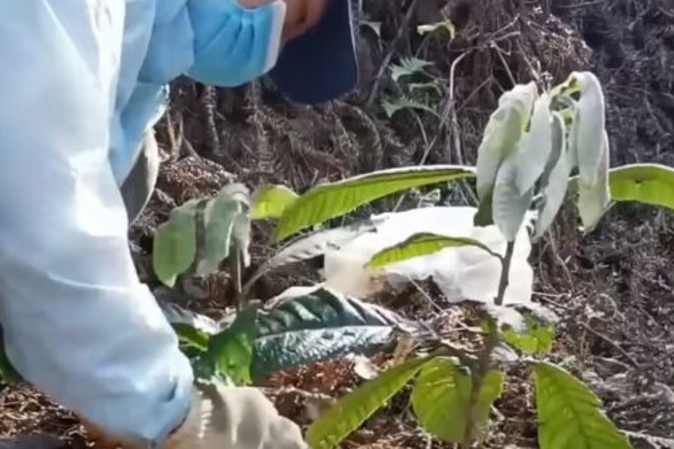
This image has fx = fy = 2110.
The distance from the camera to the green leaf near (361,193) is 210 centimetres.
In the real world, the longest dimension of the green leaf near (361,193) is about 20 centimetres.
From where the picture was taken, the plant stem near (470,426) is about 211 centimetres away.
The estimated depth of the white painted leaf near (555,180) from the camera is 192 centimetres.
